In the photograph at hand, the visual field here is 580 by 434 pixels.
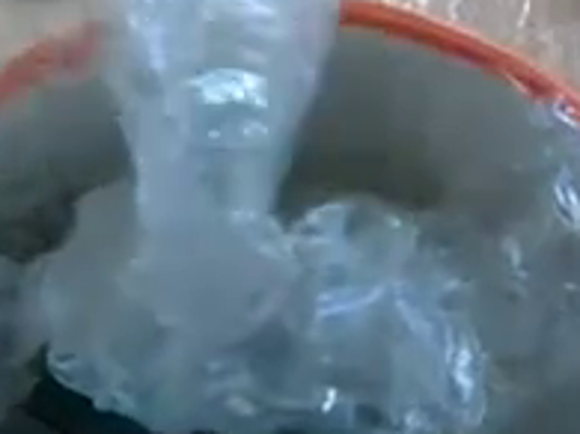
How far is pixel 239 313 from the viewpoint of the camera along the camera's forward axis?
3.03 inches

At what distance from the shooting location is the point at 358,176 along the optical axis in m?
0.101

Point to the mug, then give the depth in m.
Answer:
(423, 111), 0.100 m

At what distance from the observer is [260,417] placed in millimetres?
74

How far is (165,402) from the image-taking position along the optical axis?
7.5cm

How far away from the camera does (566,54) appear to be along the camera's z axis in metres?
0.199

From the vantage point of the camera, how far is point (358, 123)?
0.327 ft

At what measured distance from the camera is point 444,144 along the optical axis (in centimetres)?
10.1
